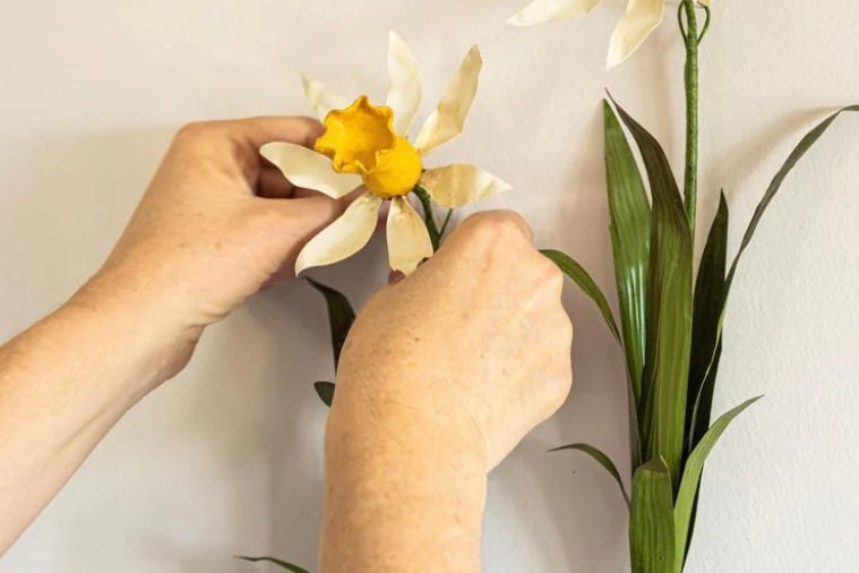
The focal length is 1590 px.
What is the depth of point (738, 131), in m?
0.85
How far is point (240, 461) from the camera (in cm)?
94.8
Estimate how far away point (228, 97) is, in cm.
93.5
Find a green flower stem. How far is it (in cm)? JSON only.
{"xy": [692, 101], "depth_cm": 82.2}
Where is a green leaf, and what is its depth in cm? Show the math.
Position in the image: (663, 307)
Edges: (637, 123), (675, 469)
Apparent span = √((675 − 637)² + (469 − 123)²) = 348 px
Real span ≈ 17.9 cm
Depth = focal length × real span ÷ apparent span = 1590 × 17.9 ÷ 348 = 81.8 cm
